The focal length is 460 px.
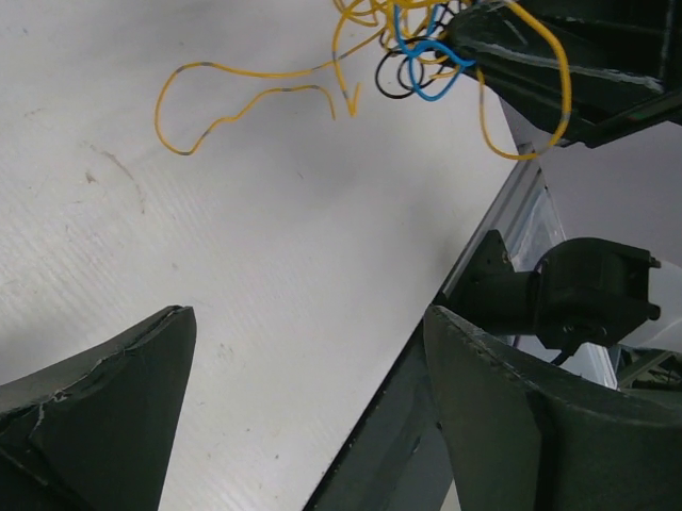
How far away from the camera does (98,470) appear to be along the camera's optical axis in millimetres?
82

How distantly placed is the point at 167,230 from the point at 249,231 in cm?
5.4

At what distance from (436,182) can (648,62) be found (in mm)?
271

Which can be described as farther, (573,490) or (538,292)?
(538,292)

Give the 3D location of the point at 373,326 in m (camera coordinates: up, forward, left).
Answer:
(-0.054, 0.359, -0.024)

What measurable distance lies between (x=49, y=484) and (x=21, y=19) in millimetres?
213

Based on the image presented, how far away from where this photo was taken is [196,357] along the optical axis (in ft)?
0.79

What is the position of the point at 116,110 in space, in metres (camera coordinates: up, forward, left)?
(0.073, 0.224, 0.112)

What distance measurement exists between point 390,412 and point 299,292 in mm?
134

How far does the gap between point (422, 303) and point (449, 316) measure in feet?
0.95

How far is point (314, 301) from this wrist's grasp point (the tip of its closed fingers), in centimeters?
16.6

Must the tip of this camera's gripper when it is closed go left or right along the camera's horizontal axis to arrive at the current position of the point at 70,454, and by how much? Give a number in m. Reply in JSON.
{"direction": "left", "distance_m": 0.033}

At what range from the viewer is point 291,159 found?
312 millimetres

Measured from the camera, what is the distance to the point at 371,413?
349mm

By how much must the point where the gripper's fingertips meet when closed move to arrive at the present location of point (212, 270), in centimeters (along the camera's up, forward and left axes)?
(1.1, 10.6, 6.1)

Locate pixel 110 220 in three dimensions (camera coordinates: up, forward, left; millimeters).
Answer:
(17, 215, 111)

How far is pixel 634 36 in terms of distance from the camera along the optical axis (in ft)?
0.61

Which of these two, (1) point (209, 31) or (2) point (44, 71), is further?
(1) point (209, 31)

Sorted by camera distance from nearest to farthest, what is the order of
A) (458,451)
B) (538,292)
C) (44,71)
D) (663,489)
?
(663,489), (458,451), (44,71), (538,292)

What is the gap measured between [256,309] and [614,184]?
60.0cm

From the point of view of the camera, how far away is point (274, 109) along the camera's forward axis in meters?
0.30

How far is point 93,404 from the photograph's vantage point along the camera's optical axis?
79 mm

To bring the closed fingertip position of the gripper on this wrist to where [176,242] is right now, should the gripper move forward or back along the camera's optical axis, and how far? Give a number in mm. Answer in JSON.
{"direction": "forward", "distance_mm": 91}

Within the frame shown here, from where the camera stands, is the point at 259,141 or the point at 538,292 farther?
the point at 538,292

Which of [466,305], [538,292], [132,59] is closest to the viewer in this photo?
[132,59]

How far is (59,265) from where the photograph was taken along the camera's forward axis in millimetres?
196

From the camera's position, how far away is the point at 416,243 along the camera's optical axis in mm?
418
